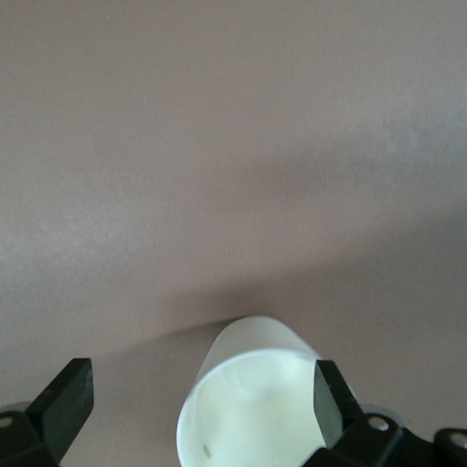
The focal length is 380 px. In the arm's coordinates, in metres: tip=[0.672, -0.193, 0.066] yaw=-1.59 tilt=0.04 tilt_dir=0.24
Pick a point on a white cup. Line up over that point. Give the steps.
White cup: pixel (248, 413)
Going straight down, the gripper lands at: (203, 380)
Gap right in the picture: about 0.022 m
Gap up in the picture: about -0.048 m
Picture right, in the arm's axes = (cos(yaw), sin(yaw)) = (cos(-1.59), sin(-1.59)) = (-0.019, -1.000)
Picture up, in the arm's axes = (-sin(yaw), cos(yaw)) = (1.000, -0.019)
Move = gap right * picture right + gap up * picture up = 0.022 * (-0.019, -1.000) + (-0.048) * (1.000, -0.019) = (-0.048, -0.021) m
Goal = tip + move = (0.672, -0.193) + (-0.048, -0.021) = (0.624, -0.214) m
Distance to move = sqrt((-0.048)^2 + (-0.021)^2) = 0.052 m
Already lined up (within 0.02 m)? 0.052 >= 0.02, so no
